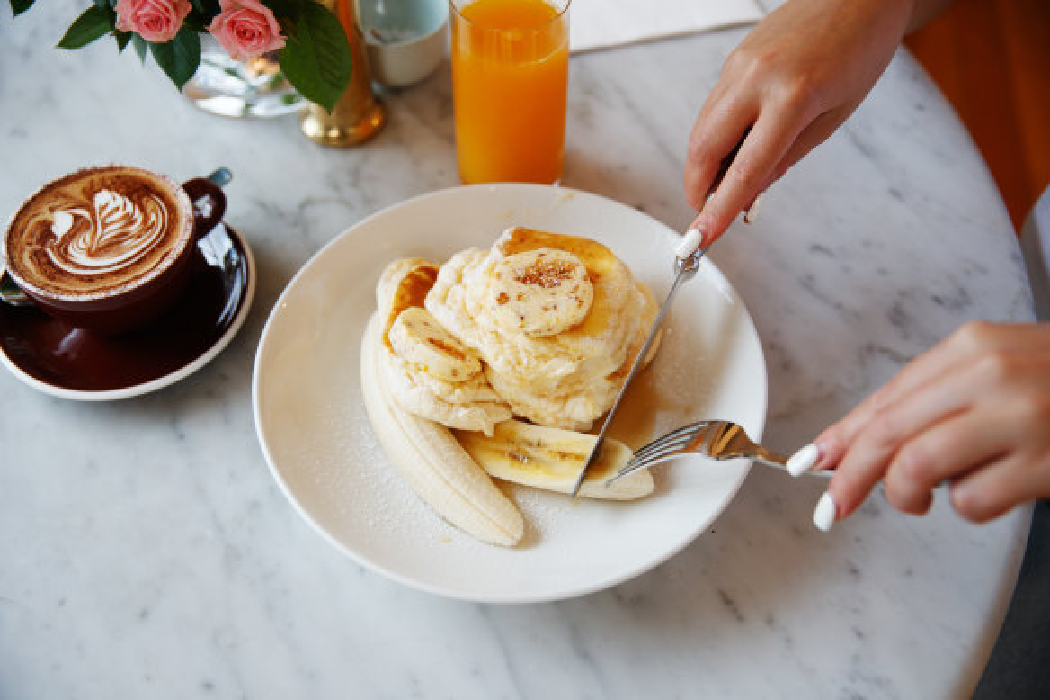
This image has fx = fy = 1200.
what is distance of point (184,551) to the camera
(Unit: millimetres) 614
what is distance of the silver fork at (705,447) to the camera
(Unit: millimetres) 582
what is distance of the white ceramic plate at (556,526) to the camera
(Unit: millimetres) 602
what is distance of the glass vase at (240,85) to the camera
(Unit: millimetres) 805
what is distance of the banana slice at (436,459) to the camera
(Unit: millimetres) 607
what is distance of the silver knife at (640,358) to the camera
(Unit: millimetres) 623
